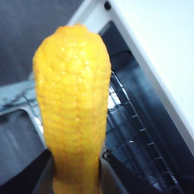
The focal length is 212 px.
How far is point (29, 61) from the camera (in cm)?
36.0
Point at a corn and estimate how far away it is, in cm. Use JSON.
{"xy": [71, 104], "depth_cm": 9.6}
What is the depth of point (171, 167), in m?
0.398
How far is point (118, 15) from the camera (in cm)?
18.0
